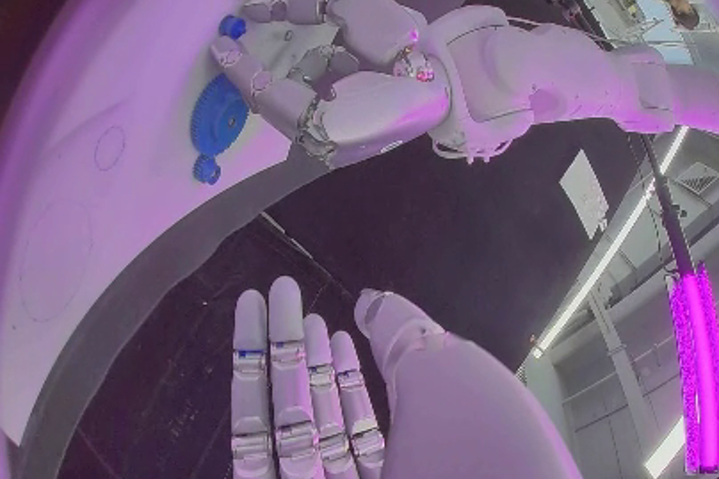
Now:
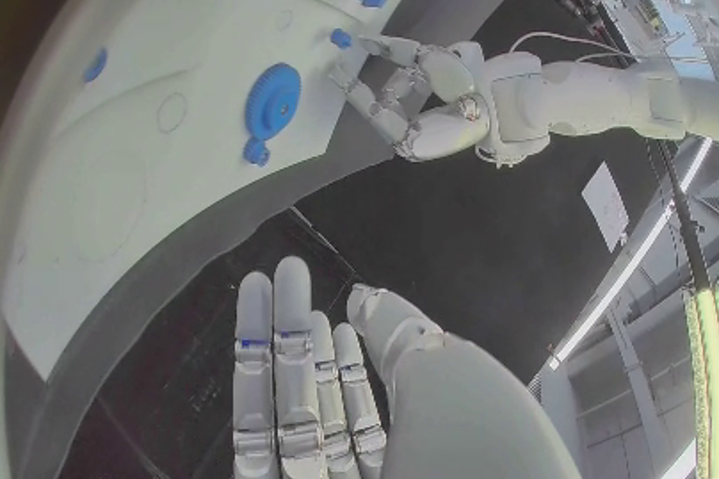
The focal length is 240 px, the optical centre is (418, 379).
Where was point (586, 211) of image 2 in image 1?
[564, 199]
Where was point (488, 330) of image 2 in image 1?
[469, 325]
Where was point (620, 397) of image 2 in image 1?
[605, 381]
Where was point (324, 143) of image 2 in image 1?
[285, 149]
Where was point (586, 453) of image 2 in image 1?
[574, 437]
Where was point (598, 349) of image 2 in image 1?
[581, 335]
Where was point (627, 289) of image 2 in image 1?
[608, 273]
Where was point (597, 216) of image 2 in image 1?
[575, 204]
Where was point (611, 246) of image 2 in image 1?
[591, 233]
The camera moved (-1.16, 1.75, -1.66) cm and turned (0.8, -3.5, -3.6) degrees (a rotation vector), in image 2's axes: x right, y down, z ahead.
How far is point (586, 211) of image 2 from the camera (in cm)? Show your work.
Match in image 1: (564, 199)
Lens distortion: too large to triangulate
Estimated depth ~ 82.0 cm
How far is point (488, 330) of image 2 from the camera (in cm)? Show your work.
Match in image 1: (469, 325)
Lens distortion: too large to triangulate
Estimated depth ~ 104.8 cm
